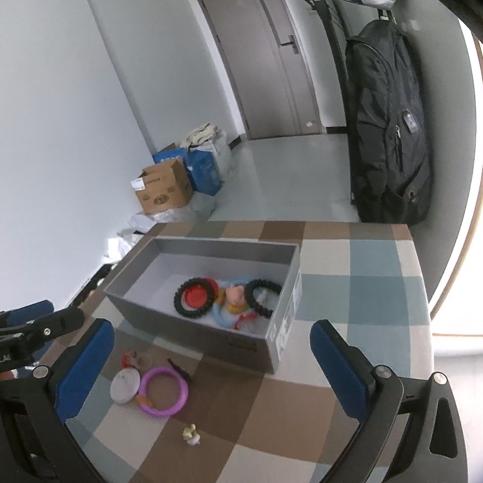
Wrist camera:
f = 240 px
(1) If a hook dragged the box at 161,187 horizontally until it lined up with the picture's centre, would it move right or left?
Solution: Right.
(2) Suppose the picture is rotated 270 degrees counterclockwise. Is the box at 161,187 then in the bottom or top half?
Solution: Top.
